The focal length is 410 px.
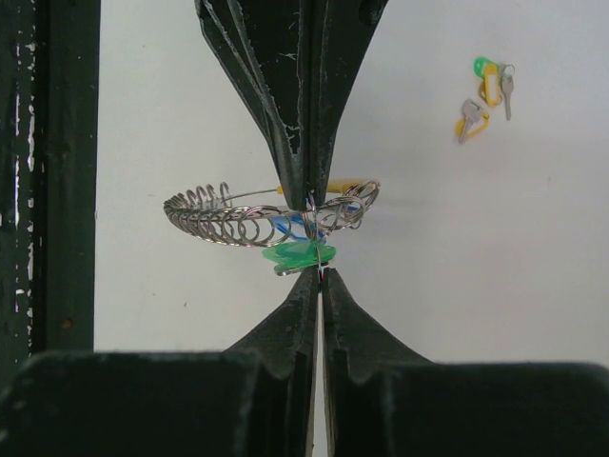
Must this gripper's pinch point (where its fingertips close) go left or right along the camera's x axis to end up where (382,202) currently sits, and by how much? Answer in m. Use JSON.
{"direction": "right", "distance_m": 0.076}

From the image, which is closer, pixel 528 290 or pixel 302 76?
pixel 302 76

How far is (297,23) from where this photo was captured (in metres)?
0.107

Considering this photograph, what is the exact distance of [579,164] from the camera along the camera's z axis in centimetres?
54.1

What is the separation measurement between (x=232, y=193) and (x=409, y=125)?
204 mm

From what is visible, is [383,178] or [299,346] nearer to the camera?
[299,346]

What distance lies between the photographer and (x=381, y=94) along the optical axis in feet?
1.365

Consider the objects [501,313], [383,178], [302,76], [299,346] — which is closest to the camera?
[299,346]

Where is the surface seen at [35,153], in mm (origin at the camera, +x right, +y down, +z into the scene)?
(-197, -55, 308)

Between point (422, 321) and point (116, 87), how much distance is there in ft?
1.223

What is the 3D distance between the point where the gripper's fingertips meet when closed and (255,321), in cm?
24.3

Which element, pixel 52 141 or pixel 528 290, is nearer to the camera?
pixel 52 141

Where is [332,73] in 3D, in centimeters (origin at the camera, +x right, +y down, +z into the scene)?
(0.8, -4.5, 11.8)

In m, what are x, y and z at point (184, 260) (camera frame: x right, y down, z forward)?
(-0.101, 0.027, 0.351)

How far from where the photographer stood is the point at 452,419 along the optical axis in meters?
0.030

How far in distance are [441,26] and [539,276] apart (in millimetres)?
337

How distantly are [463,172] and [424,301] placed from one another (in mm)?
154

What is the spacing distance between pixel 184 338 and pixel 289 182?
257 millimetres

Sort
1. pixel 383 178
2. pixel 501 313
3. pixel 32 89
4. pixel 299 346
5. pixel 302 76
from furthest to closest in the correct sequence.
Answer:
pixel 501 313
pixel 383 178
pixel 32 89
pixel 302 76
pixel 299 346

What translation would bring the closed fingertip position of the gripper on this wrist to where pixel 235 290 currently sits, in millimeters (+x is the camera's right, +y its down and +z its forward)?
(-67, 38, 220)

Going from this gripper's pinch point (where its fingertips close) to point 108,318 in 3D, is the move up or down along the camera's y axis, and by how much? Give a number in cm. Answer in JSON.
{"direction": "down", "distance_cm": 5.4}

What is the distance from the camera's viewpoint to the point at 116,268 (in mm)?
332

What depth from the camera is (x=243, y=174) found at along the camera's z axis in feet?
1.201

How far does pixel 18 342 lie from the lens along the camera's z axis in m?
0.307

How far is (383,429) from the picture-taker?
3.3 centimetres

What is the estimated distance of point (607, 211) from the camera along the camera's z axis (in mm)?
569

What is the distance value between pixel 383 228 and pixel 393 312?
0.301 ft
